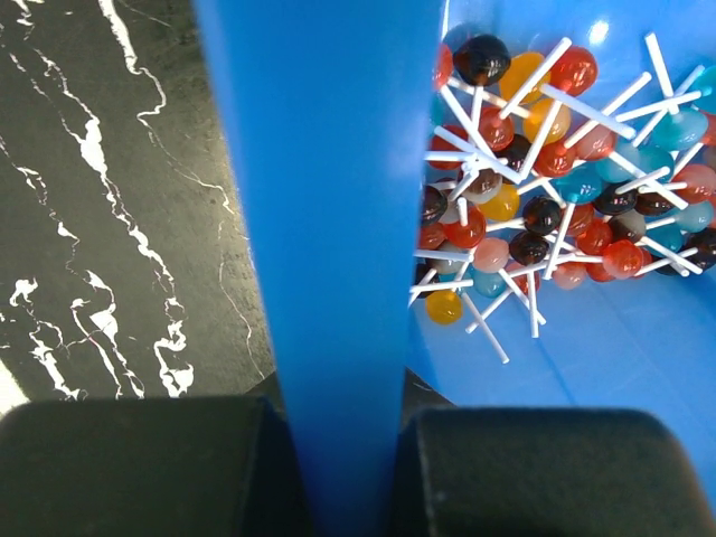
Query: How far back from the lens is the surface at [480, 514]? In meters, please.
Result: 0.025
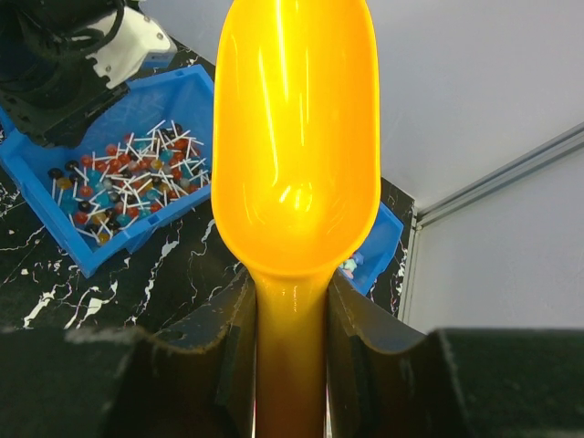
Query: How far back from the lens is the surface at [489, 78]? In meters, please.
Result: 0.509
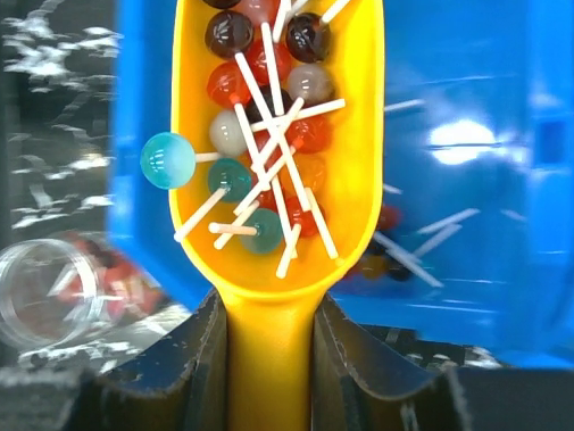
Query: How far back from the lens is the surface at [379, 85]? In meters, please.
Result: 0.124
